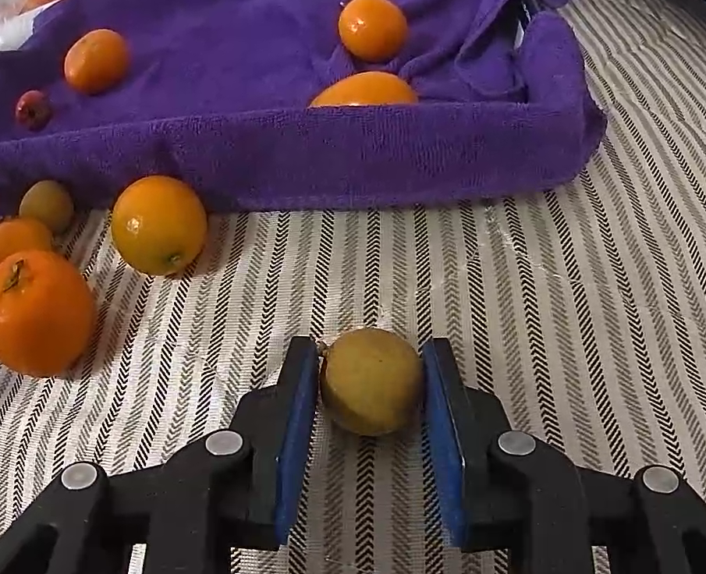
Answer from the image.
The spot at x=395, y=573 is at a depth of 10.0 cm.
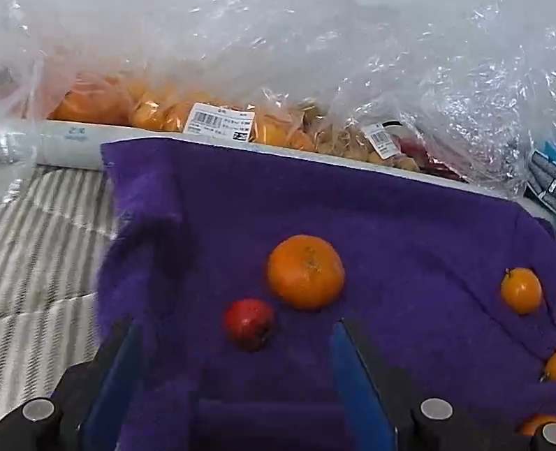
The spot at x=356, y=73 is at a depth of 42.0 cm.
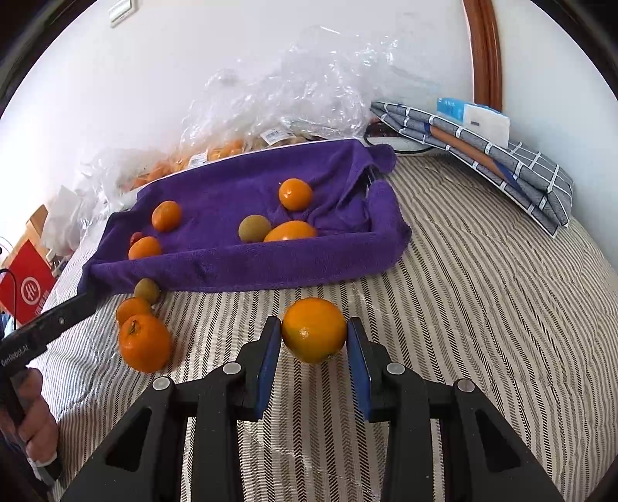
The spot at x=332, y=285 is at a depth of 17.0 cm.
